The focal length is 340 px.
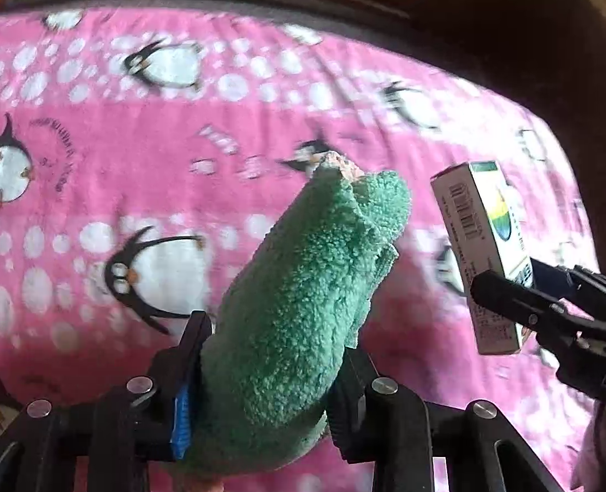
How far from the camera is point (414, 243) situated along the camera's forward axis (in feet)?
0.699

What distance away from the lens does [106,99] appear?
6.46 inches

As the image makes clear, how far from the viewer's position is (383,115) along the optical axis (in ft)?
0.786

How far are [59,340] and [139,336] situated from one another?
4.0cm

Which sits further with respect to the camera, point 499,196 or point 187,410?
point 499,196

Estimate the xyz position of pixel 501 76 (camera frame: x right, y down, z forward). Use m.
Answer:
(0.944, -0.766, 1.251)

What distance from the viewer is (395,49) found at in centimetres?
118.6

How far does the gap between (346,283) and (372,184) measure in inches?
1.29

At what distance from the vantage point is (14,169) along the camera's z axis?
13.3 cm

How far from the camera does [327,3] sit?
3.376ft

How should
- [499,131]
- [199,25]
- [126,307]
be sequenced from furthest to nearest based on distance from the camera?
[499,131]
[199,25]
[126,307]

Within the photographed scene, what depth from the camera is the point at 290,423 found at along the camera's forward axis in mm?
80

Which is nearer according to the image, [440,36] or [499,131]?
[499,131]

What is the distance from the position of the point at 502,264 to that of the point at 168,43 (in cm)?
24.6

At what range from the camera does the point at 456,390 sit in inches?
7.67

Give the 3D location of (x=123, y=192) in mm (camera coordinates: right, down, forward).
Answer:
(-90, -27, 155)

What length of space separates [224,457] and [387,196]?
9.1cm

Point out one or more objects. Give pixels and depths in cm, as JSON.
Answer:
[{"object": "pink penguin blanket", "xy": [43, 210], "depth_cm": 13.6}]
